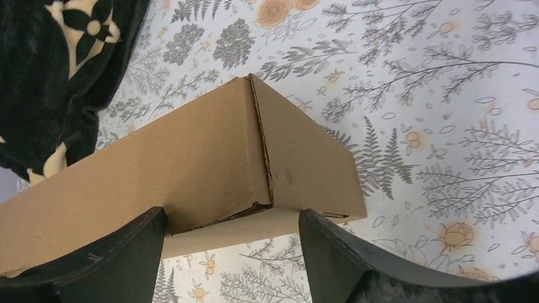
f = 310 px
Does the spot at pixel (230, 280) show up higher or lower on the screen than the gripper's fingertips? lower
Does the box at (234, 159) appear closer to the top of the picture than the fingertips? yes
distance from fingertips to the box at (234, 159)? 3.3 centimeters
